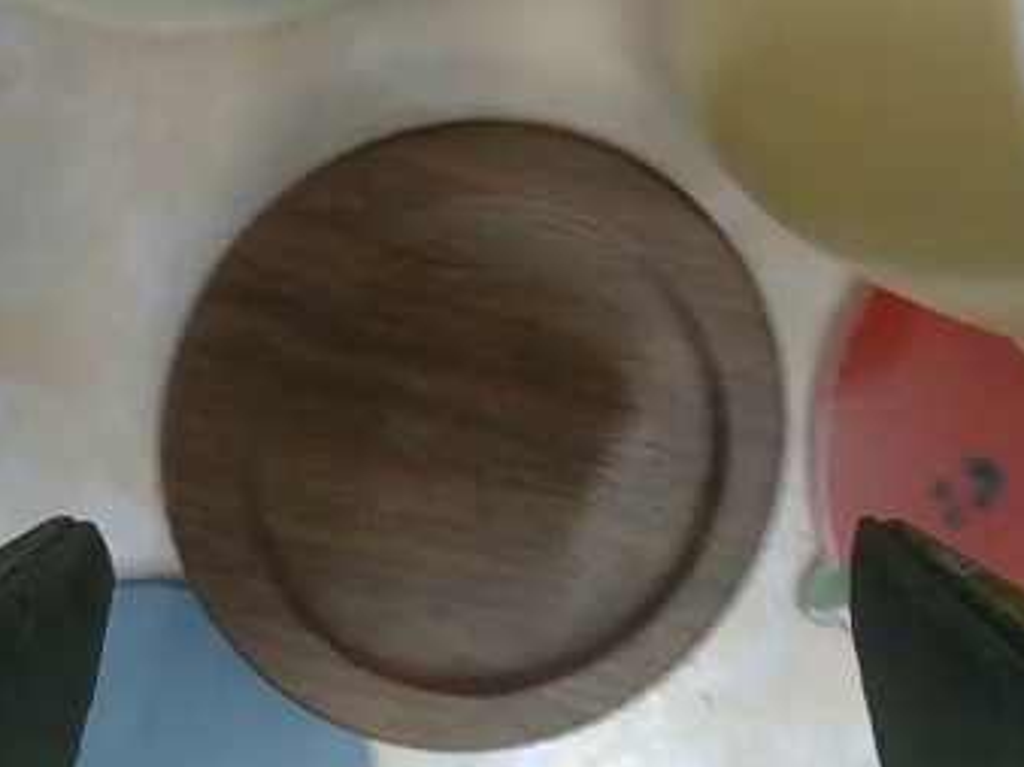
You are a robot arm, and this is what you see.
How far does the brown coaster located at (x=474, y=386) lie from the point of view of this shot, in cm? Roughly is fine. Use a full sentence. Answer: From the viewpoint of this photo, the brown coaster located at (x=474, y=386) is 18 centimetres away.
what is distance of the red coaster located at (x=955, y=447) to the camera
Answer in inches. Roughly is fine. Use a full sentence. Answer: In camera coordinates, the red coaster located at (x=955, y=447) has a depth of 8 inches.
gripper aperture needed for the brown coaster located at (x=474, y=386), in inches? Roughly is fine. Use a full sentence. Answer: Width-wise, the brown coaster located at (x=474, y=386) comes in at 3 inches.
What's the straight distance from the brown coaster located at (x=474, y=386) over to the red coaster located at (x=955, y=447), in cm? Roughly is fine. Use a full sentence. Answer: The straight-line distance between the brown coaster located at (x=474, y=386) and the red coaster located at (x=955, y=447) is 8 centimetres.
